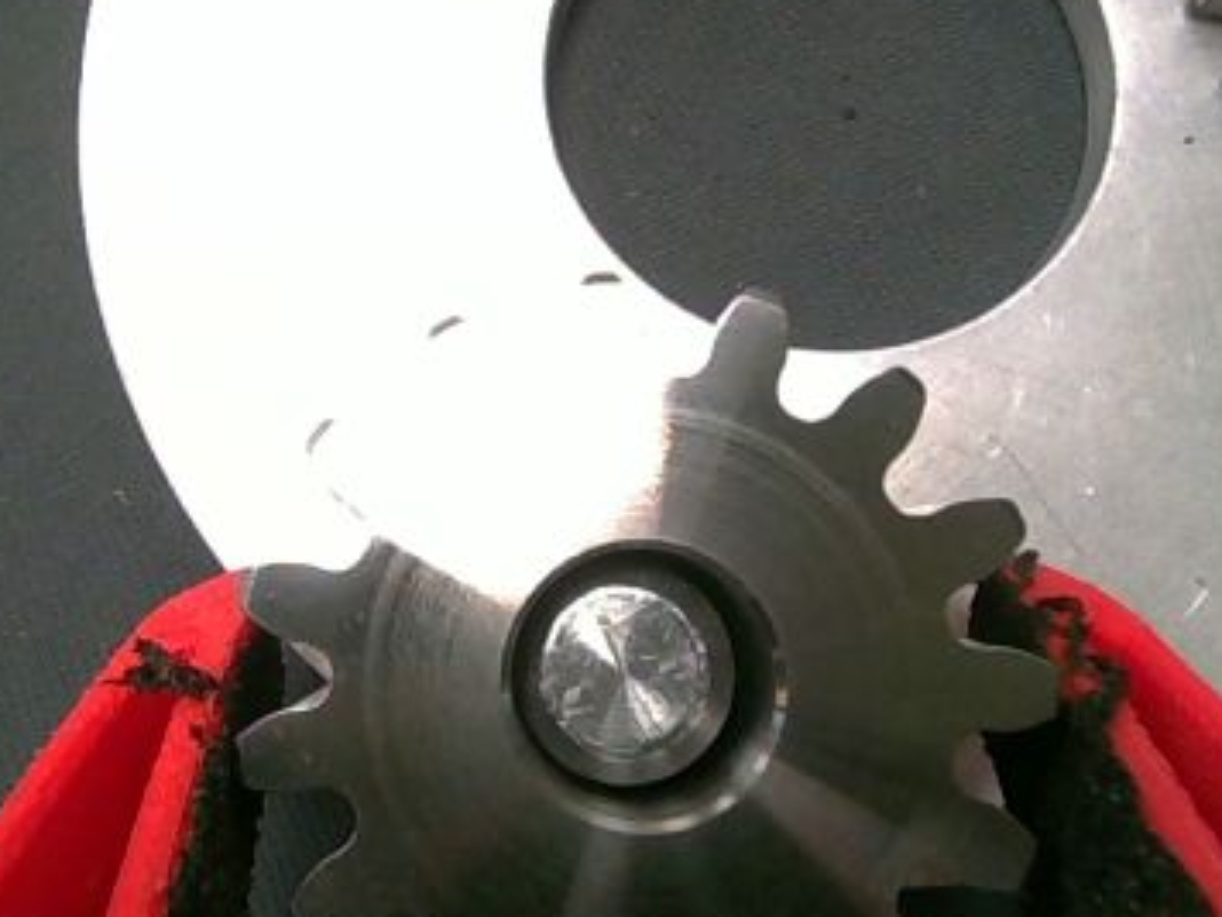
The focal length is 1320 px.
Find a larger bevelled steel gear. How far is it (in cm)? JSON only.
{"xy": [653, 709], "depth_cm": 7.6}
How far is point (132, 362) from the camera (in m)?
0.119
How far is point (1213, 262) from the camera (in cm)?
11.2
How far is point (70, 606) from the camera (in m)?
0.120
